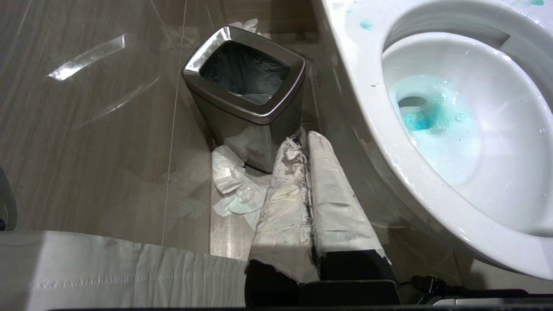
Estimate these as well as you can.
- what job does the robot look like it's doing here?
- Probably cleaning a bathroom.
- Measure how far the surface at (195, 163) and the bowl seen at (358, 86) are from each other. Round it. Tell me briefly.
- Straight line: 41cm.
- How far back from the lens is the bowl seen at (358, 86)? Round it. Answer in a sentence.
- I'd say 37cm.
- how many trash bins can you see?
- There is one trash bin.
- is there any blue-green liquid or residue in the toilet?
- Yes, there is.
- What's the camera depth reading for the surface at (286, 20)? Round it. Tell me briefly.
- Maybe 105cm.
